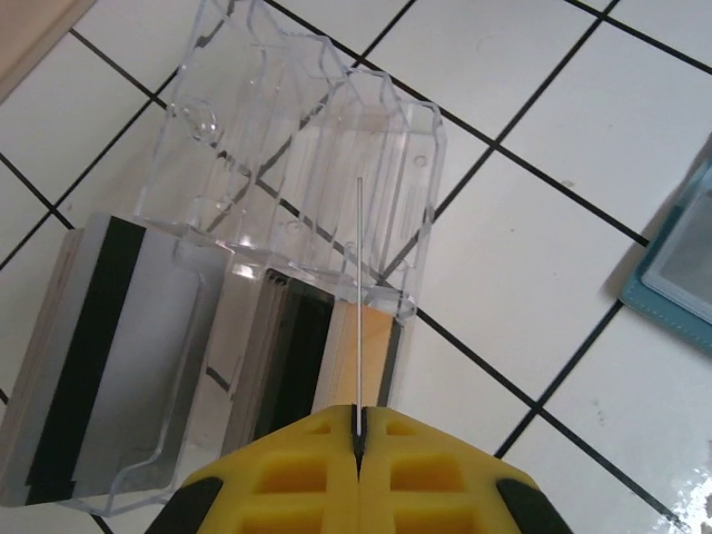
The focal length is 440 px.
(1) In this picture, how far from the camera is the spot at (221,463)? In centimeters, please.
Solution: 6.8 cm
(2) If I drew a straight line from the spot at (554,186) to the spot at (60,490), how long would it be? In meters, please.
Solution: 0.249 m
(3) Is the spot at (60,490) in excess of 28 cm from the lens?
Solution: no
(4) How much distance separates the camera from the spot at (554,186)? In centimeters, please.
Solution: 23.4 cm
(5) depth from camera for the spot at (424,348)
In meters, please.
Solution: 0.228 m
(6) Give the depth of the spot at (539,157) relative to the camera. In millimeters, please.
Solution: 239 mm
